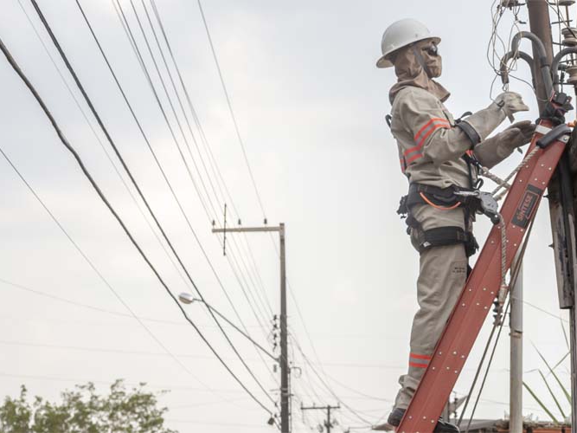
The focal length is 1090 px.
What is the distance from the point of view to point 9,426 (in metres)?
35.9

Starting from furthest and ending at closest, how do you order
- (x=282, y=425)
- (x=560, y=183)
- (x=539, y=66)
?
(x=282, y=425), (x=539, y=66), (x=560, y=183)

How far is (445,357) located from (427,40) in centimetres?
199

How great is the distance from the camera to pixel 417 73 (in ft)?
22.3

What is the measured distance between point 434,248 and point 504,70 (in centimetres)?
176

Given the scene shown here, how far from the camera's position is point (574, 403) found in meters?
5.90

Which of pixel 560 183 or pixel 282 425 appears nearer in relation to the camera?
pixel 560 183

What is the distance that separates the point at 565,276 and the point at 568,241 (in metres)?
0.19

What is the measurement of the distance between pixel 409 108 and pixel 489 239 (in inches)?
35.3

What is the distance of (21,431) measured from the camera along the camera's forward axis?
3614 cm

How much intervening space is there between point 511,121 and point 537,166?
423mm

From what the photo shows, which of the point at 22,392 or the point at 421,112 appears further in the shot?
the point at 22,392

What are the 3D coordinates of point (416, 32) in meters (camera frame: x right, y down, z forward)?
(0.78, -1.13, 6.69)

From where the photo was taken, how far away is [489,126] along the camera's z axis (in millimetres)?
6302

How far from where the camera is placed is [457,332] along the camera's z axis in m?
6.12

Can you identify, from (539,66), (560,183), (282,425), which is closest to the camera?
(560,183)

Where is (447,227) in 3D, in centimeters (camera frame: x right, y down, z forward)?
(92, 6, 630)

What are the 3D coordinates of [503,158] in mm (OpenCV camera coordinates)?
(1318, -359, 6719)

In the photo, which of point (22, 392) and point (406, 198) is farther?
point (22, 392)

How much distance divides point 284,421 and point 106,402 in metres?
8.92

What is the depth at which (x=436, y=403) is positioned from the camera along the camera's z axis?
605 cm

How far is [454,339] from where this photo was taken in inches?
241

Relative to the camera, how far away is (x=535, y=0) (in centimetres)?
804
